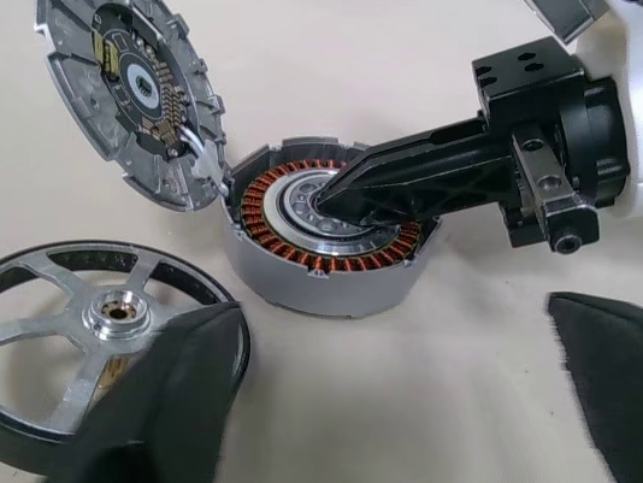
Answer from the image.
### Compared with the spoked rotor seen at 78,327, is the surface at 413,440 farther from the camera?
Yep

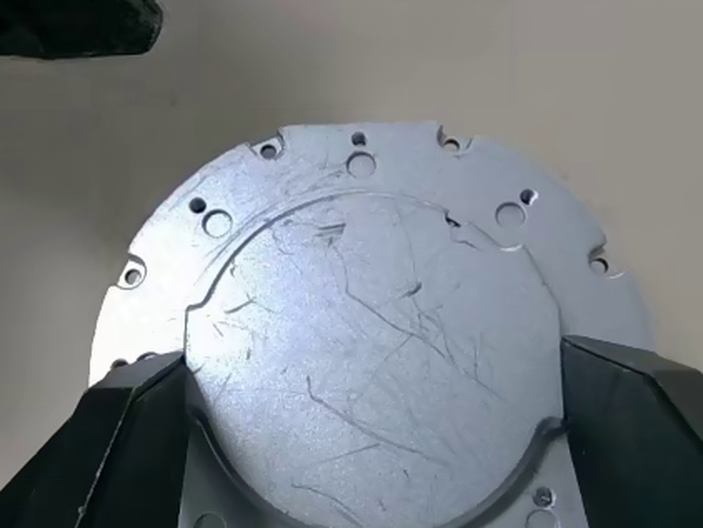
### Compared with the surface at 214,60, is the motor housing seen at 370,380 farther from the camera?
Nope

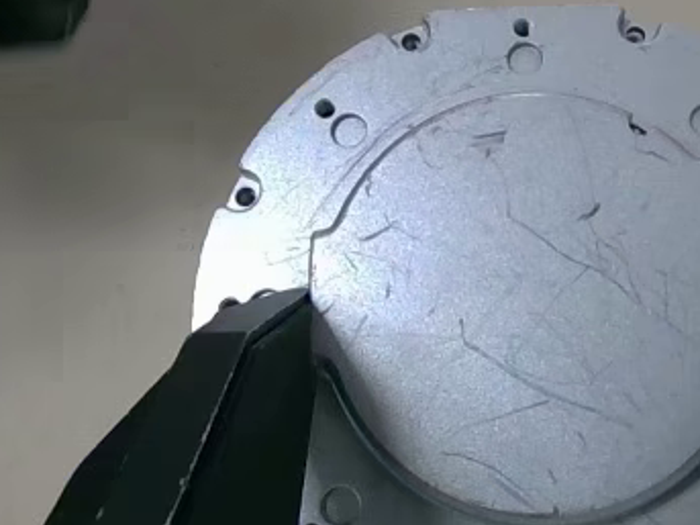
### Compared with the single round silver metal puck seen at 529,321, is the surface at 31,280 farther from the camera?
Yep

